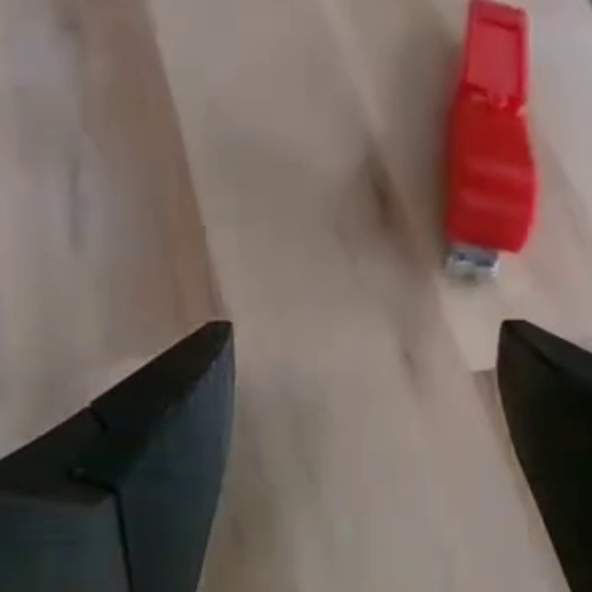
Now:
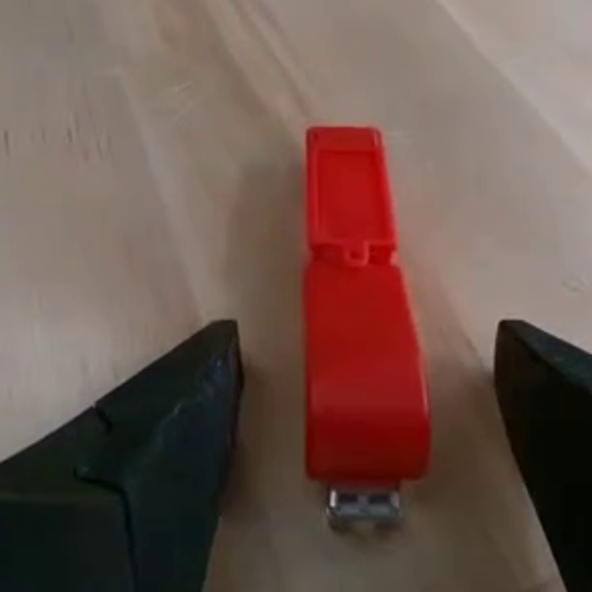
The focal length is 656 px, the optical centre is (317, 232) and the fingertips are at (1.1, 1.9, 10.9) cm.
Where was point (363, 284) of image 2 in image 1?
[497, 124]
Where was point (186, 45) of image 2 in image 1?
out of view
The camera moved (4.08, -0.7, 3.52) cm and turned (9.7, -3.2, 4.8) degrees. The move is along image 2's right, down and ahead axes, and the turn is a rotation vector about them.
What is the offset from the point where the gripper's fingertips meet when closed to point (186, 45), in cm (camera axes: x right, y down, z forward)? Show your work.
Match in image 1: out of view, so can't triangulate
Depth: about 14.8 cm
Right of the camera = (x - centre x) * depth / focal length = (186 - 317) * 14.8 / 656 = -3.0 cm
Down from the camera = (y - centre y) * depth / focal length = (45 - 232) * 14.8 / 656 = -4.2 cm
From the fingertips = (right, down, depth) - fingertips = (-3.0, -4.2, 14.8) - (1.1, 1.9, 10.9) = (-4.1, -6.1, 3.9) cm
Would the fingertips close on that exact spot? no
